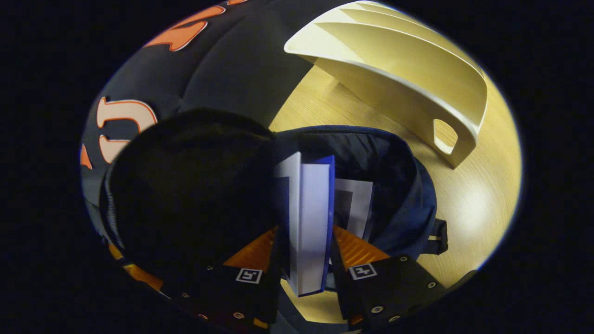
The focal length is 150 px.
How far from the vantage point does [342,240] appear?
0.095 metres

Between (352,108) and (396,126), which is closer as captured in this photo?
(396,126)

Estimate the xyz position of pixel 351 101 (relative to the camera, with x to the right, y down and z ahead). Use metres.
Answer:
(0.105, -0.151, 0.246)

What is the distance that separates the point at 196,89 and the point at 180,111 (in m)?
0.080

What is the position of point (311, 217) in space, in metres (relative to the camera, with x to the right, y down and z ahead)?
(0.009, 0.034, 0.091)

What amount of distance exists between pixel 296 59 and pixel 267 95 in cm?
14.7

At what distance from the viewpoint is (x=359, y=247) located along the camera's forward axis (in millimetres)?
83

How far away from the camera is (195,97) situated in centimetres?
26.8

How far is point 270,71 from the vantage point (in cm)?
29.7

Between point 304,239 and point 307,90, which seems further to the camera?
point 307,90

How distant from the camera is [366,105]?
0.223 m

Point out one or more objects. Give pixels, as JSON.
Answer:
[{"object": "cream bookshelf", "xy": [408, 69]}, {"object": "blue cover", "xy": [330, 204]}]

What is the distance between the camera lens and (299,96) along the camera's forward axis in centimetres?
37.0

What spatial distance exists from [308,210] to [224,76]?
377 mm

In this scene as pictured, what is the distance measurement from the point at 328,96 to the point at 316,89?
0.057 m

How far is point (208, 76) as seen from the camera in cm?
23.5

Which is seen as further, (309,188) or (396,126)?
(396,126)

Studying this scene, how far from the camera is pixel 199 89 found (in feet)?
0.829
